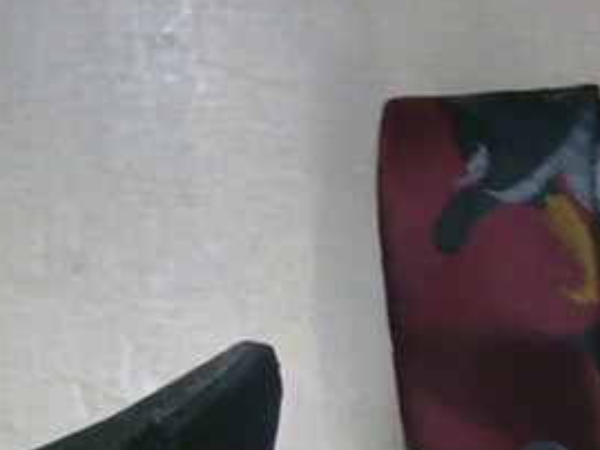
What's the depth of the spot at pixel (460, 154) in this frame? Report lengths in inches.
6 inches
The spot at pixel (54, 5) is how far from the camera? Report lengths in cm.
22 centimeters
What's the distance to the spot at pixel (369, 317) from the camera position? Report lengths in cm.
20 centimeters
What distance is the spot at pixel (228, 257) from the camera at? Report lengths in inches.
8 inches
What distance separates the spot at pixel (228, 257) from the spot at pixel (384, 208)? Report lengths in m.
0.06 meters
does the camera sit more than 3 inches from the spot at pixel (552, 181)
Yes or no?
Yes
